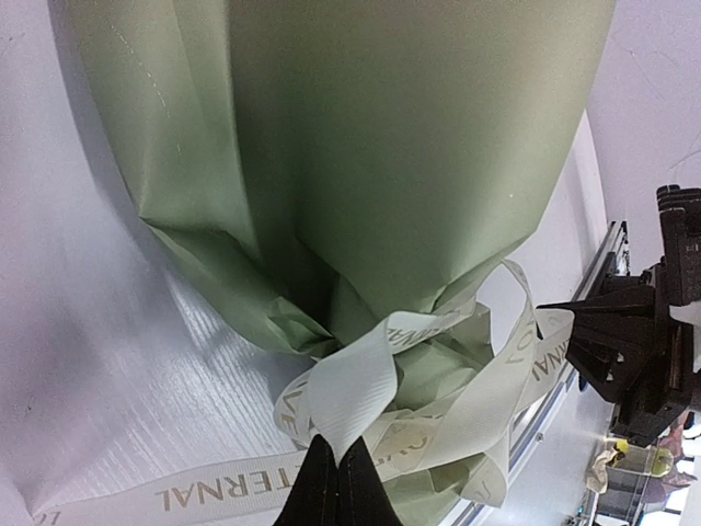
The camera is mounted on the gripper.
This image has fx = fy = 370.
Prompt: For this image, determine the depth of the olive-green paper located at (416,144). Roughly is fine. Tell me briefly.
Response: Roughly 7 centimetres.

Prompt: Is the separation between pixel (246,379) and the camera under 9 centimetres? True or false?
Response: false

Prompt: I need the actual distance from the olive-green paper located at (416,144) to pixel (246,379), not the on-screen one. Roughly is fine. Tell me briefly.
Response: Around 13 centimetres.

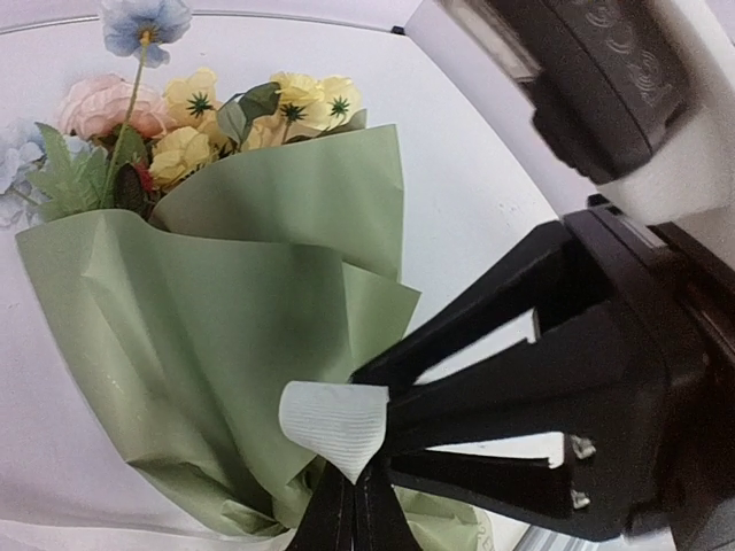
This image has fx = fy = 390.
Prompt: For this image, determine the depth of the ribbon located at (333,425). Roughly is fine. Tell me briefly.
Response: Roughly 9 centimetres.

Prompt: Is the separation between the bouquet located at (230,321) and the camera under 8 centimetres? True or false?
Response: false

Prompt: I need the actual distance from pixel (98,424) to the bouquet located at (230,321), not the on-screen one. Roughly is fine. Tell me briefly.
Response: Around 14 centimetres.

